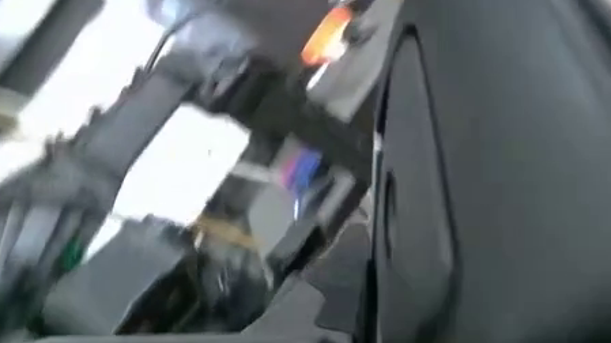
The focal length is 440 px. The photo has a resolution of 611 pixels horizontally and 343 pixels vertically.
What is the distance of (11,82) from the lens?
8.308 feet

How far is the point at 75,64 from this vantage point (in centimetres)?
258.7

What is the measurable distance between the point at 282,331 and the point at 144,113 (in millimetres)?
309

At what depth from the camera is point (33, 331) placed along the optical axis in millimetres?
218

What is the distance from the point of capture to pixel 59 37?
2.584m

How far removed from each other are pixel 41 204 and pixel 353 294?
0.748ft

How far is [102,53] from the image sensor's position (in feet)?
8.548

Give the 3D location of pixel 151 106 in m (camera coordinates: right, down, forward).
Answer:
(-0.114, -0.049, 0.347)

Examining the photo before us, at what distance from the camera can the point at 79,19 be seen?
260.3 centimetres

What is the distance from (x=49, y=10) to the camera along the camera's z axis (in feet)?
8.414

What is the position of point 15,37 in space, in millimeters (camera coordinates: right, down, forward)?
(-1542, -720, 2543)

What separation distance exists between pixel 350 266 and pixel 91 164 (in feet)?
0.777

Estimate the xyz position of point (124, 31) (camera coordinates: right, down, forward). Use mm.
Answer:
(-1015, -792, 2622)

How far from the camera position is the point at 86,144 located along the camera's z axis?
0.282 metres

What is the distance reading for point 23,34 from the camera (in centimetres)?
254.8
